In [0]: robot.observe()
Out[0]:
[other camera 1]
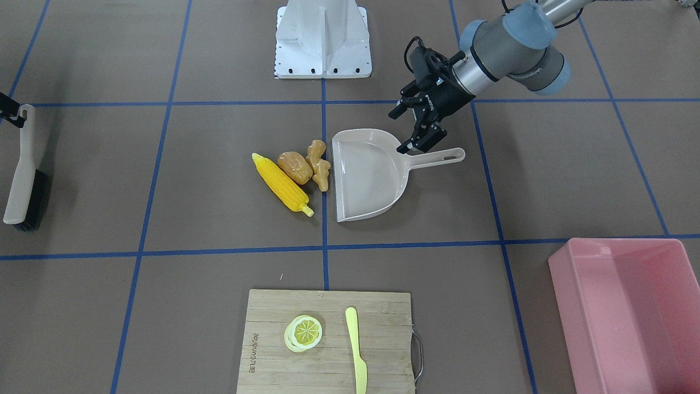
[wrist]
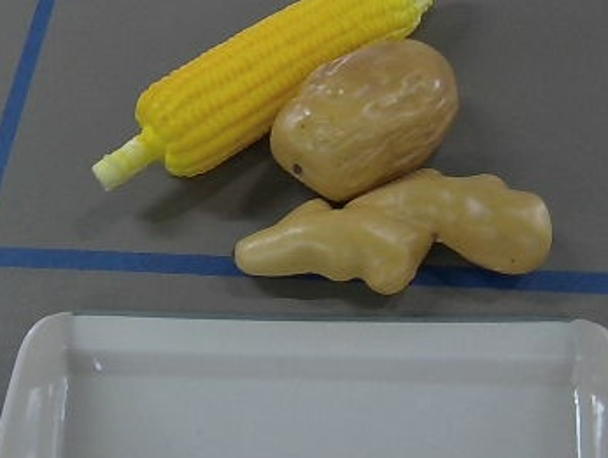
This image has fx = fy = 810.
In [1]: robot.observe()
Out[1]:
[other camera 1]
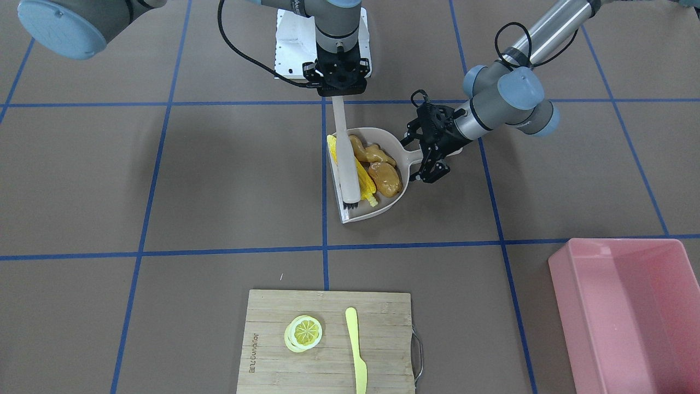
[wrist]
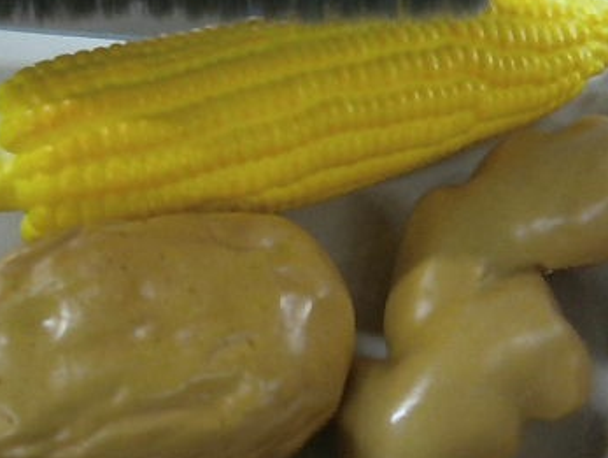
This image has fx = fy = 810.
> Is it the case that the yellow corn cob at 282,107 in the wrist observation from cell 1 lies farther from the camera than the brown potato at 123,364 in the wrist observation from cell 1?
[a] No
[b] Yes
[b]
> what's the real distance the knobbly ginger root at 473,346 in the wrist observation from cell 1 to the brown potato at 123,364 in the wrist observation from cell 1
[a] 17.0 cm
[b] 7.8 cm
[b]
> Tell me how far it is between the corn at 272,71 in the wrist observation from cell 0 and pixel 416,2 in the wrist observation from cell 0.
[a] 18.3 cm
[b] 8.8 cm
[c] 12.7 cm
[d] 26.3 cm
[b]
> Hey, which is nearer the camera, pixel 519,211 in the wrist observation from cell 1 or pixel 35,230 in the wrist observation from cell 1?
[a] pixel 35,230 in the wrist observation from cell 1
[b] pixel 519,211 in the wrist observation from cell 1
[a]
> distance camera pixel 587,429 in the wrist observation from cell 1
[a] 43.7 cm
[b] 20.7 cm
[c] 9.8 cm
[b]
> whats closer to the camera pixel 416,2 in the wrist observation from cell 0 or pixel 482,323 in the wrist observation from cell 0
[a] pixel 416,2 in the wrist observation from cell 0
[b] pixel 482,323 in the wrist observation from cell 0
[b]
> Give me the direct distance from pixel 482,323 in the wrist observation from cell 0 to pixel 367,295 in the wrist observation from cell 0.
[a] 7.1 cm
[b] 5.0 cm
[b]
